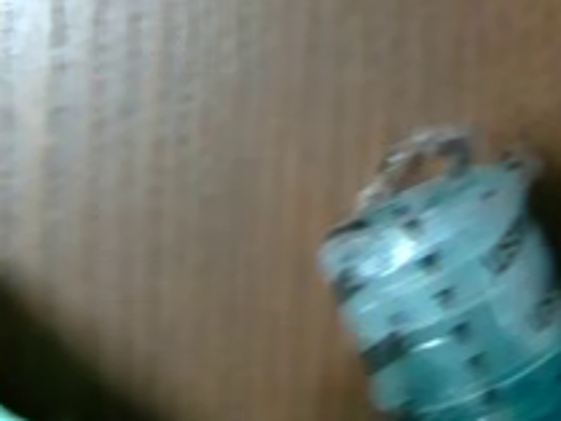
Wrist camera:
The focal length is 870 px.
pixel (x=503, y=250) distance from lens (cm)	12.3
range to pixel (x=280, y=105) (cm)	15.0
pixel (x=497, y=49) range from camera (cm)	14.2
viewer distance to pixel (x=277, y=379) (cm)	15.9
